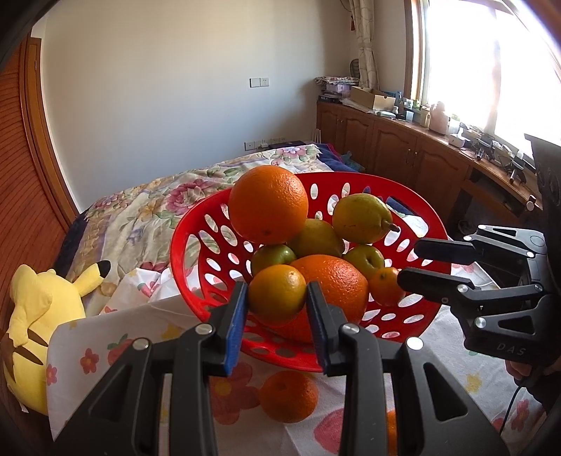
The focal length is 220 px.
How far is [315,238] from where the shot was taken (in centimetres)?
22.6

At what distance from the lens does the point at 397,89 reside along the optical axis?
1.32 m

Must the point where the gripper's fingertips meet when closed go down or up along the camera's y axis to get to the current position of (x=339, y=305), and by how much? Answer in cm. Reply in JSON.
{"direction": "down", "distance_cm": 1.9}

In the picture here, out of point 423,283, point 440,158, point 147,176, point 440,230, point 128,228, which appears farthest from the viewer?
point 147,176

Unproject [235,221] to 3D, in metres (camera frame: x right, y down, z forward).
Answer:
(-0.039, -0.010, 0.193)

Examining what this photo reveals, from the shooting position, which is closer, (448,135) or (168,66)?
(448,135)

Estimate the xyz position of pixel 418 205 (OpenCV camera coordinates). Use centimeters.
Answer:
(15.0, -2.9, 19.4)

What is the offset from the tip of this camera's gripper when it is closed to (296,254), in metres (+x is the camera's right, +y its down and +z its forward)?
(0.020, -0.011, 0.101)

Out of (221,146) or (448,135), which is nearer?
(448,135)

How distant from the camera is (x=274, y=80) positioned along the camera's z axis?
155.3 centimetres

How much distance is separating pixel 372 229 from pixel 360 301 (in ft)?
0.25

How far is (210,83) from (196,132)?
446 millimetres

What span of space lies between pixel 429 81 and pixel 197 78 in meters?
1.89

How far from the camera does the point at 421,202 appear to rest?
0.621 ft

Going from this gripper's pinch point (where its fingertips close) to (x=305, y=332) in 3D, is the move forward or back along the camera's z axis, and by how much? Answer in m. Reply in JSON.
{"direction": "forward", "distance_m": 0.020}

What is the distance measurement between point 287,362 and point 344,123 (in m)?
1.90

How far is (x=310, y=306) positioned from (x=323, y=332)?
0.079 feet

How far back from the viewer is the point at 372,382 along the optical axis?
0.05m

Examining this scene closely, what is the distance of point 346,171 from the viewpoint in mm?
1070

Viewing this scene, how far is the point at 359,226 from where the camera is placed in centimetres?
20.2

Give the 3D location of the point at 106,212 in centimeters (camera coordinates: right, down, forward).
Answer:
(-82.8, -9.6, 78.6)

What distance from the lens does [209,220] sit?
0.22 meters

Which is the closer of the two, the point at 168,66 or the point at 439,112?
the point at 439,112

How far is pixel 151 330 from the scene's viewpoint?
19.2 cm

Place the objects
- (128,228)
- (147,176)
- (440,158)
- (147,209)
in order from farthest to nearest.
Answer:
(147,176), (440,158), (147,209), (128,228)

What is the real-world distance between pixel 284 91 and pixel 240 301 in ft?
6.67

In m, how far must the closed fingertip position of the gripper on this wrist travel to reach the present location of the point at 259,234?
0.07
